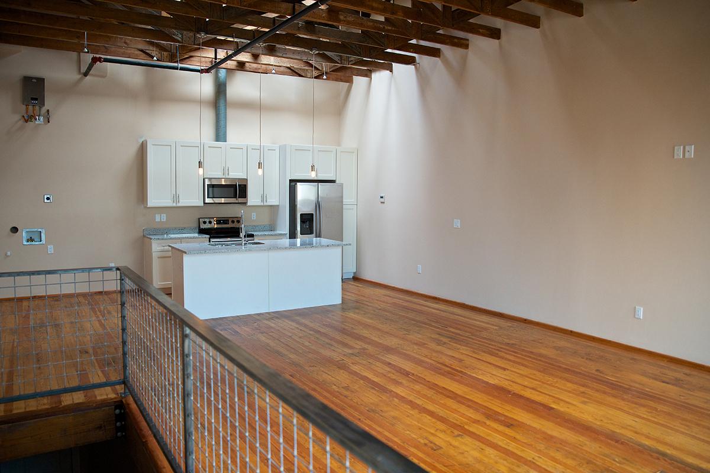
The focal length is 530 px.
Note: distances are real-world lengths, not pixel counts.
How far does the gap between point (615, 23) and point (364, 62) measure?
369 cm

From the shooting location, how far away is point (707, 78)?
182 inches

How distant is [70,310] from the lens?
6734mm

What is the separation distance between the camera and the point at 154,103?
8.16 meters

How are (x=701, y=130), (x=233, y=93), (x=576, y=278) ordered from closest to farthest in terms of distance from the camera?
(x=701, y=130), (x=576, y=278), (x=233, y=93)

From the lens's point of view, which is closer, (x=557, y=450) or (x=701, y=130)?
(x=557, y=450)

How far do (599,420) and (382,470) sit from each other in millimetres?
3054

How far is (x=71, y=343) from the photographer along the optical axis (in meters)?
5.20

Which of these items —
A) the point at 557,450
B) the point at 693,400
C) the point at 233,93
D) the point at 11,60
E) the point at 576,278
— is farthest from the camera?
the point at 233,93

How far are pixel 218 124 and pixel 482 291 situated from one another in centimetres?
482

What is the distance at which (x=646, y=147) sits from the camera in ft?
16.6

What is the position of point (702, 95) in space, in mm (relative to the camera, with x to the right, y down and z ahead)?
(3026, -1228, 4652)

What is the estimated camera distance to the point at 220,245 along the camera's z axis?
21.7 feet

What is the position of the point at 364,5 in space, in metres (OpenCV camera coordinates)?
(0.09, -2.27, 5.26)

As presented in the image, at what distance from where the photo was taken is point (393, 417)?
356 cm

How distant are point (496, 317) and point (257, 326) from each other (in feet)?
9.57

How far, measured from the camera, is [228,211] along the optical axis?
879cm

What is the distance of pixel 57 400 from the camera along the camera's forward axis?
3834mm

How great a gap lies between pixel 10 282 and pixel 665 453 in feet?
25.5

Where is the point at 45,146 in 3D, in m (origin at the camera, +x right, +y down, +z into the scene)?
(-4.34, -1.25, 7.48)

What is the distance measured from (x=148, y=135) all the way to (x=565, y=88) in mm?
5897

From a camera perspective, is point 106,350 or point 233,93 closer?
point 106,350

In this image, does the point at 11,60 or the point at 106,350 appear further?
the point at 11,60
